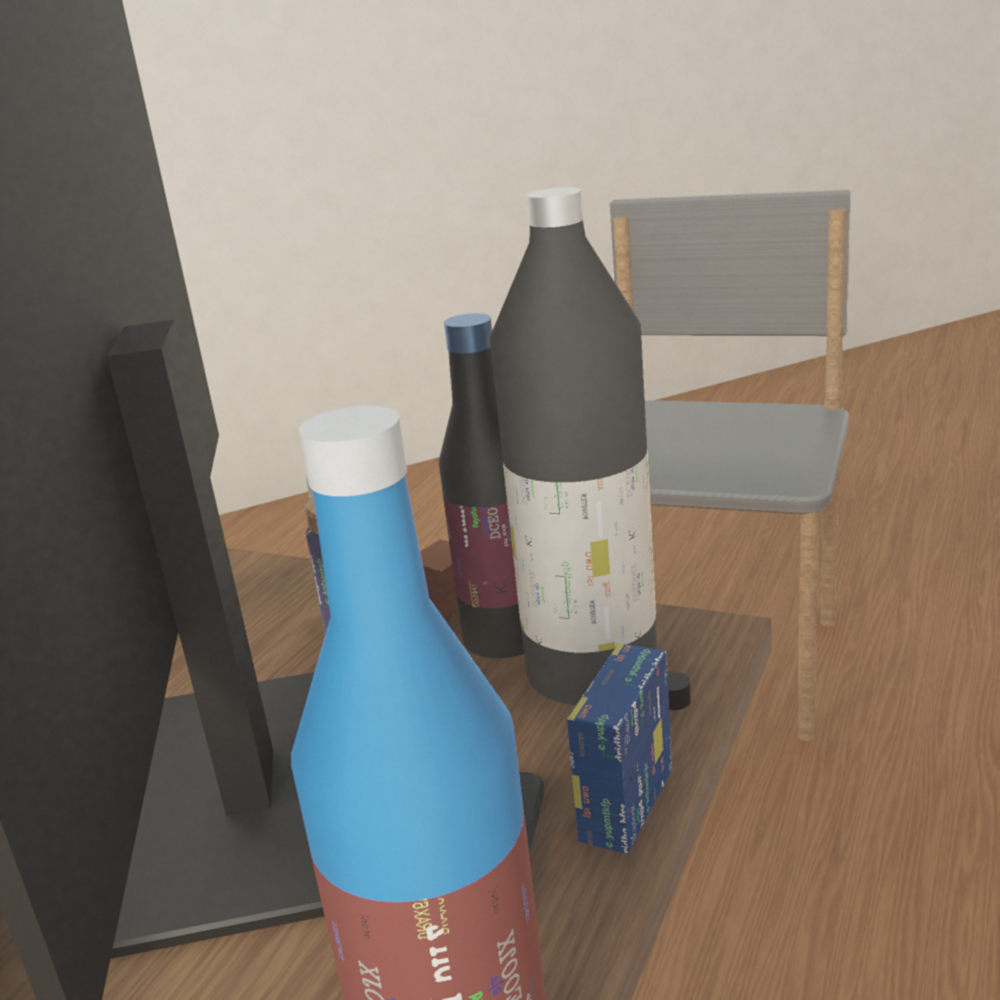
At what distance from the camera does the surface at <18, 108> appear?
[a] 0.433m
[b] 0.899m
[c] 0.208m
[a] 0.433m

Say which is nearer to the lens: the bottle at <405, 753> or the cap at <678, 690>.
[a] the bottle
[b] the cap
[a] the bottle

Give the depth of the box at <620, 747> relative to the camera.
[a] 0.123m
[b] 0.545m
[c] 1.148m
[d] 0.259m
[b] 0.545m

